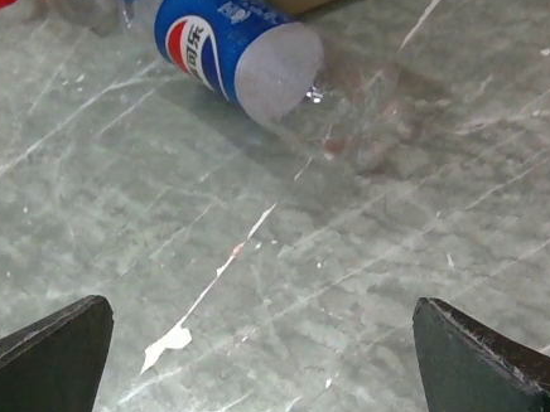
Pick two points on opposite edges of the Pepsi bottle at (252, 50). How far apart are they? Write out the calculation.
Actual span ≈ 5.0 cm
Edge pixels: (226, 97), (275, 9)
Span in the image = √((275 - 226)² + (97 - 9)²) = 101 px
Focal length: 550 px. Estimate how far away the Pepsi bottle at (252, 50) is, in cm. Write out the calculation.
Depth = focal length · actual span / span in the image = 550 · 5.0 / 101 = 27.2 cm
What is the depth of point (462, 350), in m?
0.110
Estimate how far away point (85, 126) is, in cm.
37.2
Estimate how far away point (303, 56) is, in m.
0.268
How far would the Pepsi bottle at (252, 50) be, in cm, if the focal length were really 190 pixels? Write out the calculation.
Depth = focal length · actual span / span in the image = 190 · 5.0 / 101 = 9.4 cm
